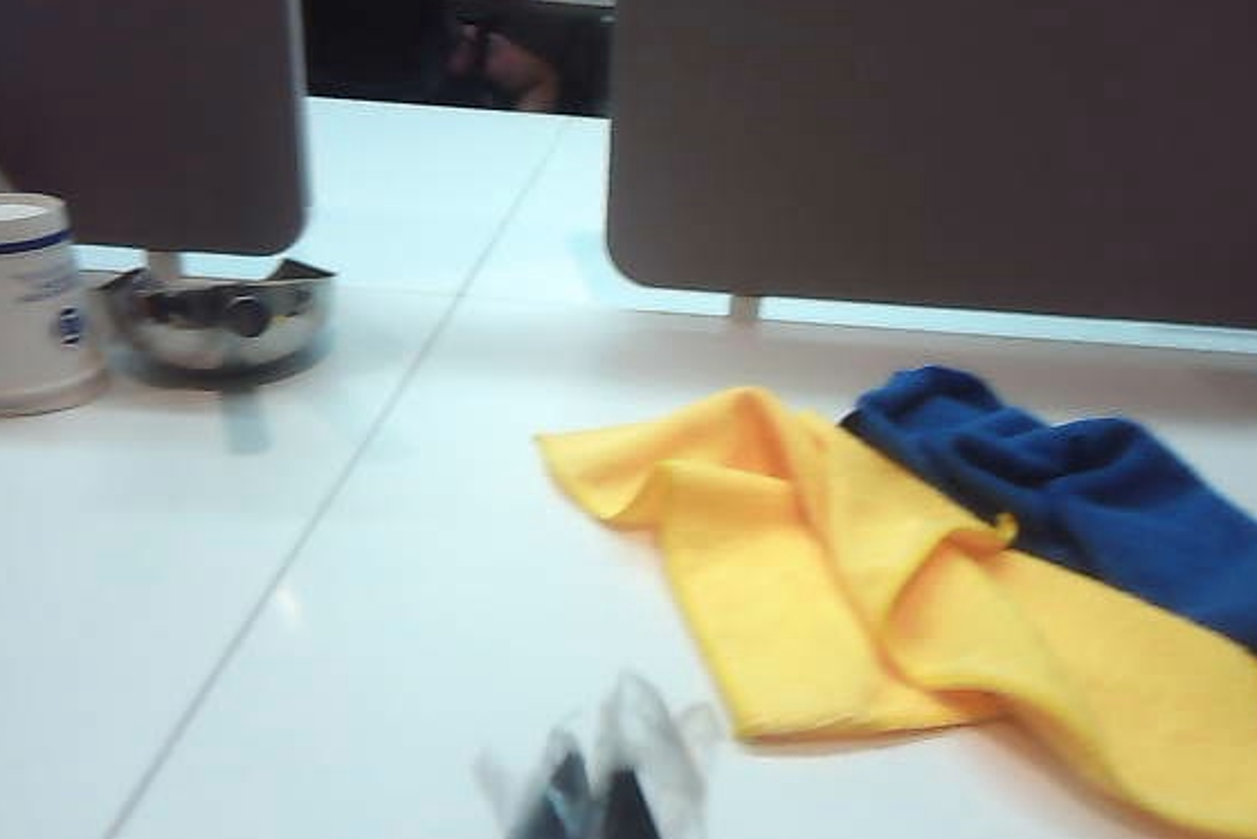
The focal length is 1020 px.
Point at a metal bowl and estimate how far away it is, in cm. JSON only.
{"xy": [214, 320], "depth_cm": 54.5}
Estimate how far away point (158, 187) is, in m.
0.66
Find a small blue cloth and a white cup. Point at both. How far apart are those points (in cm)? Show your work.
Small blue cloth: at (1078, 489), depth ≈ 46.6 cm
White cup: at (21, 304), depth ≈ 50.1 cm
Gap across the image ≈ 51.1 cm
Depth gap = 50.1 - 46.6 = 3.5 cm
Distance = √(gap across the image² + depth gap²) = √(51.1² + 3.5²) = 51.2 cm
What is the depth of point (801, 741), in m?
0.35
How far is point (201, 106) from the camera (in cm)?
63.8
